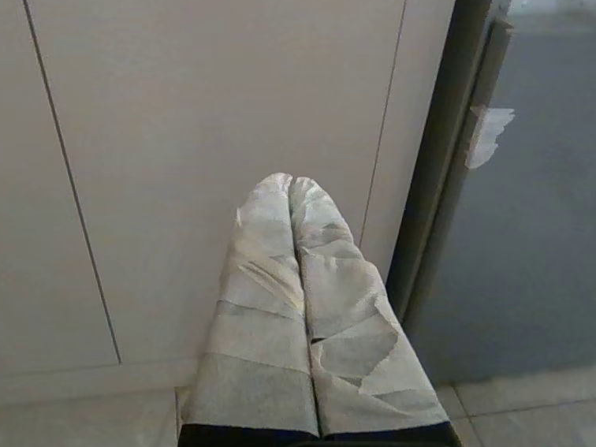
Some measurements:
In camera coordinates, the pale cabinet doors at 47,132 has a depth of 0.63 meters.
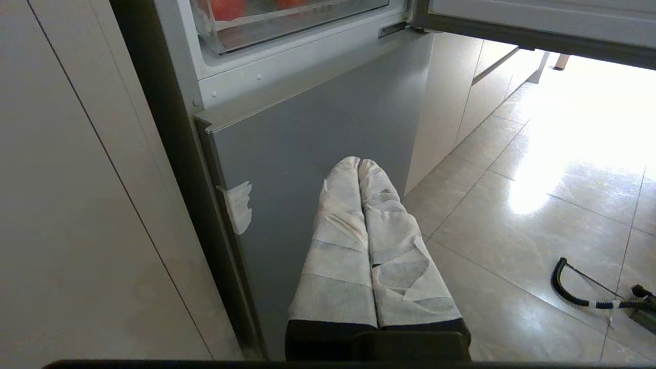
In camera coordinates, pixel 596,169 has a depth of 1.69 meters.
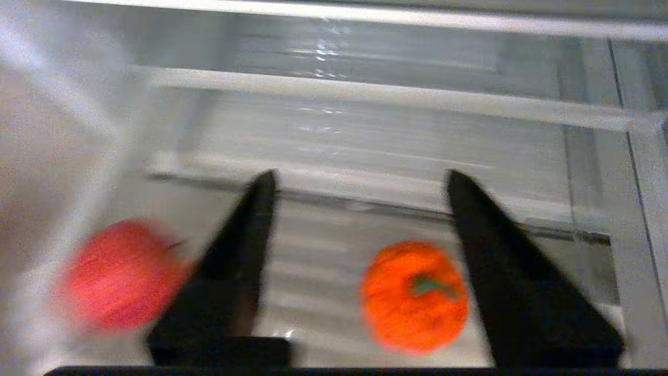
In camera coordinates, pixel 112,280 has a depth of 0.22 meters.
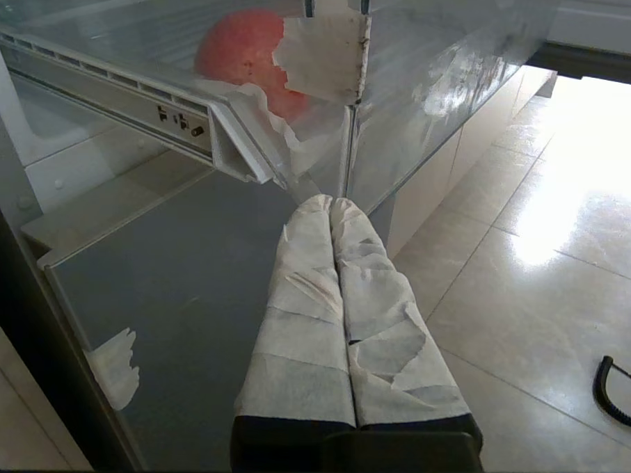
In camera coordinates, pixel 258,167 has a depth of 0.24 meters.
